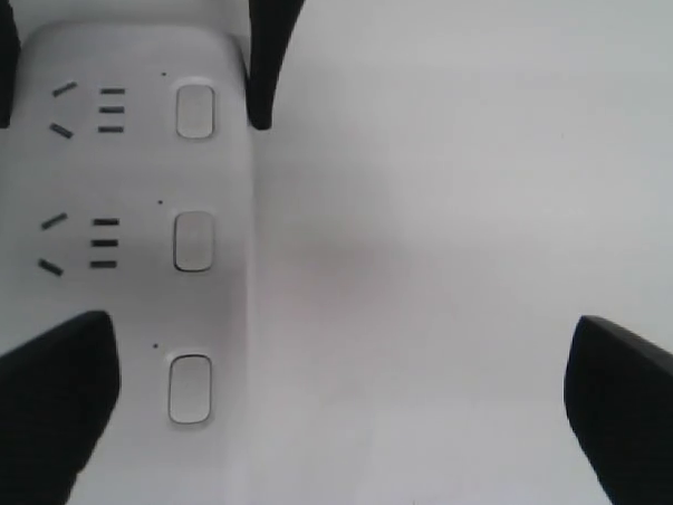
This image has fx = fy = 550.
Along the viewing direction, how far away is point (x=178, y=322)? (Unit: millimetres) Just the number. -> 160
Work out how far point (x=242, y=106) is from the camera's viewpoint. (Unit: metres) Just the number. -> 0.18
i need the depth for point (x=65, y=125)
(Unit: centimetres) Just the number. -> 17
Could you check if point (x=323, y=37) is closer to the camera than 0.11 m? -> no
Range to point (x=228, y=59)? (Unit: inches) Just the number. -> 7
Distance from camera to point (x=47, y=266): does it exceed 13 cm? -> yes
